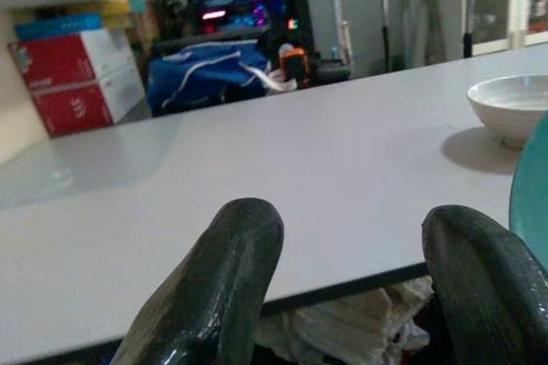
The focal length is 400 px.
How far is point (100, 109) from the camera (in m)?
0.894
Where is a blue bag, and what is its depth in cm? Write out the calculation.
Pixel: (209, 74)
Edge pixels: (148, 85), (266, 63)
Span in the image = √((266 − 148)² + (85 − 63)²) = 120 px
True span ≈ 29.6 cm
Distance = focal length × true span ÷ span in the image = 400 × 29.6 ÷ 120 = 98.7 cm
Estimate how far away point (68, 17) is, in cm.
89.8
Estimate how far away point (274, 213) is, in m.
0.096
